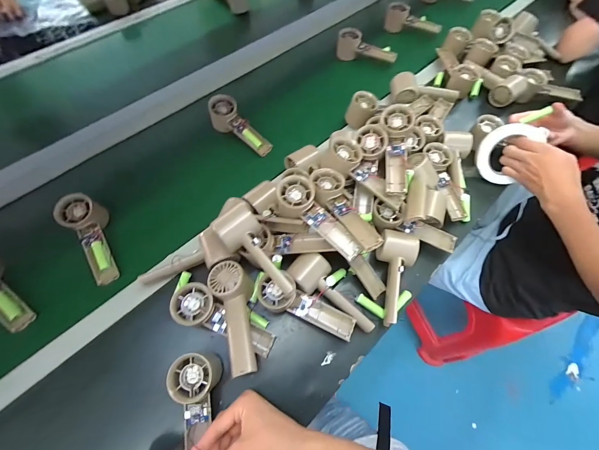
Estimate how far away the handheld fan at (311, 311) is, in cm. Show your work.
Edge pixels: (255, 286), (353, 331)
Actual size ~ 16.9 cm
Size in pixels = sqrt((353 - 255)**2 + (331 - 286)**2) = 108 px
Focal length ~ 270 px
Depth = focal length * actual size / size in pixels = 270 * 16.9 / 108 = 42.2 cm
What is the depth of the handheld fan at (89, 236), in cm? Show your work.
Edge pixels: (65, 195), (118, 278)
Actual size ~ 17.3 cm
Size in pixels = sqrt((118 - 65)**2 + (278 - 195)**2) = 98 px
Depth = focal length * actual size / size in pixels = 270 * 17.3 / 98 = 47.7 cm
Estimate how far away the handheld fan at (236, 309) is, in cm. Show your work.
Edge pixels: (223, 260), (253, 372)
Actual size ~ 17.3 cm
Size in pixels = sqrt((253 - 223)**2 + (372 - 260)**2) = 116 px
Depth = focal length * actual size / size in pixels = 270 * 17.3 / 116 = 40.3 cm
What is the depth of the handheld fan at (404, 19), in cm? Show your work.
Edge pixels: (383, 27), (441, 27)
Actual size ~ 17.1 cm
Size in pixels = 441 - 383 = 58 px
Depth = focal length * actual size / size in pixels = 270 * 17.1 / 58 = 79.6 cm
